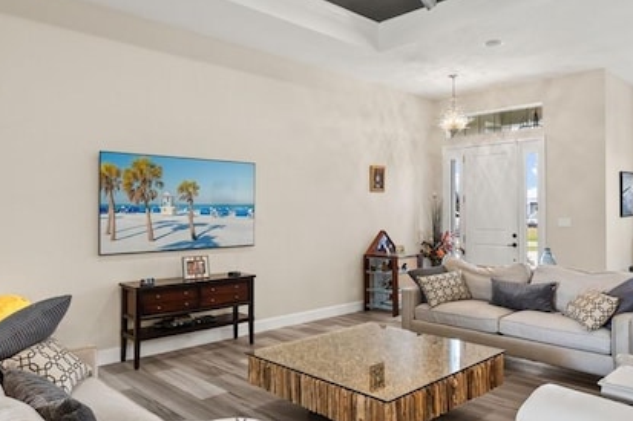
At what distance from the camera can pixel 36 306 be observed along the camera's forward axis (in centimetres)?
274

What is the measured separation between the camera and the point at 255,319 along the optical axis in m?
5.66

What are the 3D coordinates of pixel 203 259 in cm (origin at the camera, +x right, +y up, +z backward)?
(-112, -49, -512)

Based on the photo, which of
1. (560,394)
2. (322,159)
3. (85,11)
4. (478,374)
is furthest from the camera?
(322,159)

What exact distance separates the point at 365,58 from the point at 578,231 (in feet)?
11.4

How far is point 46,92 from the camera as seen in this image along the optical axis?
4331mm

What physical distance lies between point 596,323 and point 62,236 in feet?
14.4

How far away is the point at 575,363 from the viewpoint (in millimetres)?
3726

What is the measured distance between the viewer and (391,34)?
5391 millimetres

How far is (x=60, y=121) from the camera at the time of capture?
4.40 meters

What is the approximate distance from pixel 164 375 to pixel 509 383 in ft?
9.22

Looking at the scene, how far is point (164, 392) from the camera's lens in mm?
3888

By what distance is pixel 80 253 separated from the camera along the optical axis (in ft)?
14.8

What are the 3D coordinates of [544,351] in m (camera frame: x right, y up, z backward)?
(1.82, -1.12, -3.86)

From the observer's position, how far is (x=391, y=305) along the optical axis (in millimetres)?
6623

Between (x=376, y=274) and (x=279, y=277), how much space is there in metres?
1.54

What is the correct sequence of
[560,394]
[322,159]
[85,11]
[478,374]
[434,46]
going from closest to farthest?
[560,394] < [478,374] < [85,11] < [434,46] < [322,159]

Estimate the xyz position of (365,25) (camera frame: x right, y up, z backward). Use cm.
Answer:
(54, 200, -539)

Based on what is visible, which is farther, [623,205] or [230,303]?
[623,205]

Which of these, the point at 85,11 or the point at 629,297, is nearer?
the point at 629,297

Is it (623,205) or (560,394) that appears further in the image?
(623,205)

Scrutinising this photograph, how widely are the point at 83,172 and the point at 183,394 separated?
6.90 feet

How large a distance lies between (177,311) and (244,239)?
1191 millimetres
